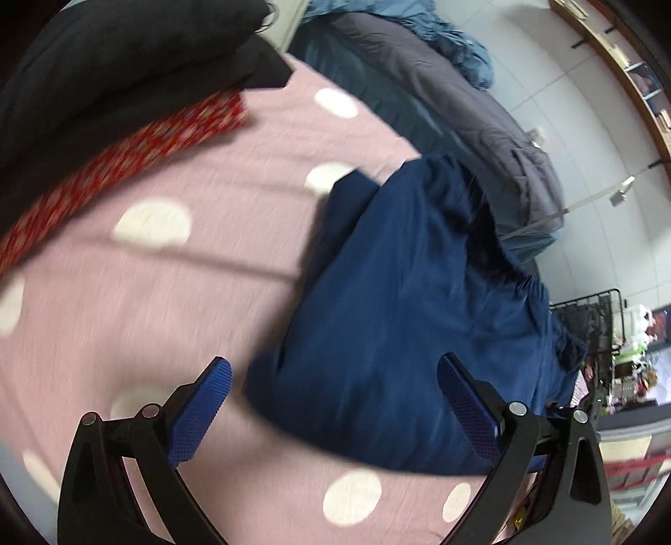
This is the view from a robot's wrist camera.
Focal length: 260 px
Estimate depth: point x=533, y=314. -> around 0.264 m
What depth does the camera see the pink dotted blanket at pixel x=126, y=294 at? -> around 0.157 m
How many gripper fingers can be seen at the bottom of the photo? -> There are two gripper fingers.
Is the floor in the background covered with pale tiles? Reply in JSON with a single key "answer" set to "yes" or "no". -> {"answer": "yes"}
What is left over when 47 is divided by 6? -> The remainder is 5.
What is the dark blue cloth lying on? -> The pink spotted bedding
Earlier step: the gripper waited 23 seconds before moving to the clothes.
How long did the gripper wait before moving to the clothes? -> It waited 23 seconds.
